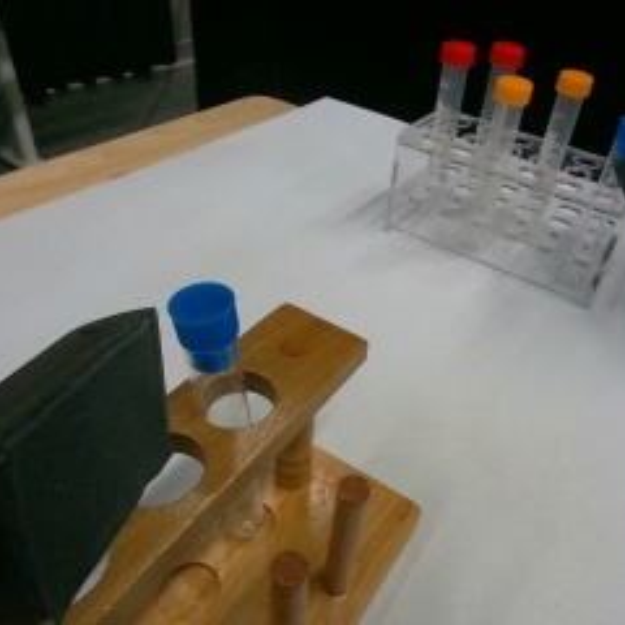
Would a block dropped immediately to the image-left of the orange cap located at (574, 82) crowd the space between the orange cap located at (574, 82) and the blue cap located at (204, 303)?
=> Yes
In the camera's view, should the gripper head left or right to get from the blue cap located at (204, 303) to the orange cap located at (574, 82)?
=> Right
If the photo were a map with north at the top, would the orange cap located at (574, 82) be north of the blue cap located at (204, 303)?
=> Yes
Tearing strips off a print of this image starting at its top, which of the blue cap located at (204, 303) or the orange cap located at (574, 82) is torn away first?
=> The orange cap
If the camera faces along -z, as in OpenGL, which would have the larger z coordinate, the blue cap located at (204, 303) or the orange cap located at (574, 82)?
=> The blue cap
